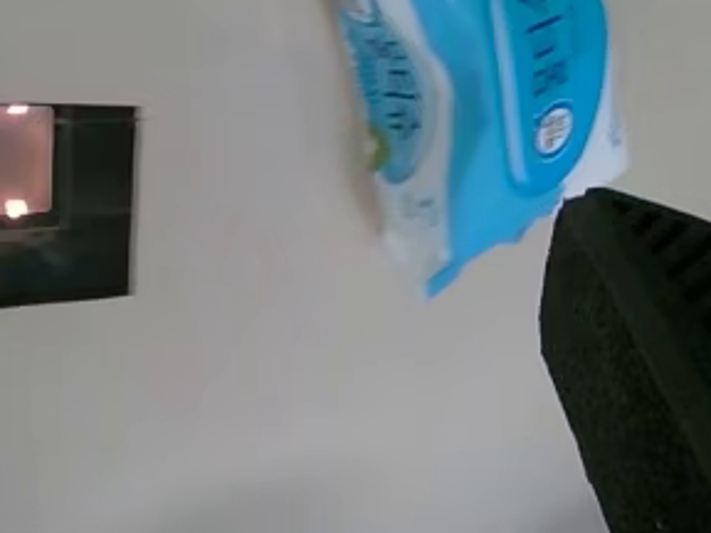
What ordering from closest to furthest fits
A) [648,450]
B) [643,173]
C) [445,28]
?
[648,450] < [445,28] < [643,173]

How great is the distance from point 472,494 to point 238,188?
0.567 ft

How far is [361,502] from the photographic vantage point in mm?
376

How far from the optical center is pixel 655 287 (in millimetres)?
98

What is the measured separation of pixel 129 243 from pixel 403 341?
11.7 cm

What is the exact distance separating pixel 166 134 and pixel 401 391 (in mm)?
139

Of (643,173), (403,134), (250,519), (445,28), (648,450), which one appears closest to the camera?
(648,450)

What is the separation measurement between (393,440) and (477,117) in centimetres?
14.6

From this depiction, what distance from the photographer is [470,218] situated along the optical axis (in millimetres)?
299

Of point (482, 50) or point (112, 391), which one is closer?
point (482, 50)

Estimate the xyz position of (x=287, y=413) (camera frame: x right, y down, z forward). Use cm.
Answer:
(-2.4, 5.0, 34.6)

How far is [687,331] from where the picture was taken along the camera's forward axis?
92 millimetres

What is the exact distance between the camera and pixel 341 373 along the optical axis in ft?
1.159

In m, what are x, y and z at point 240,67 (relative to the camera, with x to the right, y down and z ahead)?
(-0.036, -0.062, 0.297)

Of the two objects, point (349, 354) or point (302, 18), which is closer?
point (302, 18)

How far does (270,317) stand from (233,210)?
0.041m

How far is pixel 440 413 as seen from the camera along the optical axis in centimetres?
38.5

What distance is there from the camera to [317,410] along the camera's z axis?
1.157 feet

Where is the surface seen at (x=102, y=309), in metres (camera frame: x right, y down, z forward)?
(-0.078, 0.013, 0.296)

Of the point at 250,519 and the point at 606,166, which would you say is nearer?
the point at 606,166

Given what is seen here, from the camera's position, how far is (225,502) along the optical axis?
0.343 m

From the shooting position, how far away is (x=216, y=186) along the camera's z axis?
0.998ft

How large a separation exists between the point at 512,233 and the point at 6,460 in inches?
6.72
